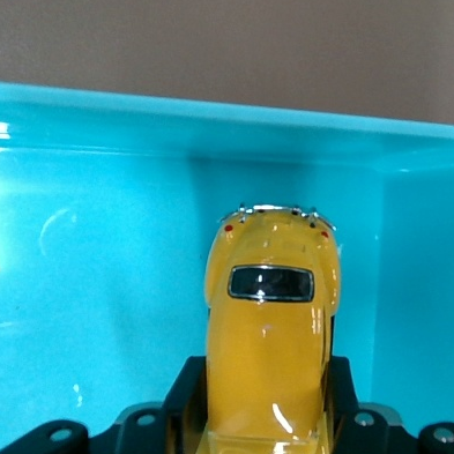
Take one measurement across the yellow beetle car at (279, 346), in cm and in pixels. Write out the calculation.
Physical span ≈ 3.9 cm
Edge pixels: (206, 343), (330, 349)
Span in the image = √((330 − 206)² + (349 − 343)²) = 124 px
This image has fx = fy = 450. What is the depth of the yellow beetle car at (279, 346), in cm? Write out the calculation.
Distance = focal length × physical span / span in the image = 450 × 3.9 / 124 = 14.2 cm
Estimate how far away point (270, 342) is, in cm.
13.7
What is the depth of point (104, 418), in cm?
20.7
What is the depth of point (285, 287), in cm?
13.9
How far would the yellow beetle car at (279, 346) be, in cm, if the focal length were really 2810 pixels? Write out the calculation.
Distance = focal length × physical span / span in the image = 2810 × 3.9 / 124 = 88.4 cm
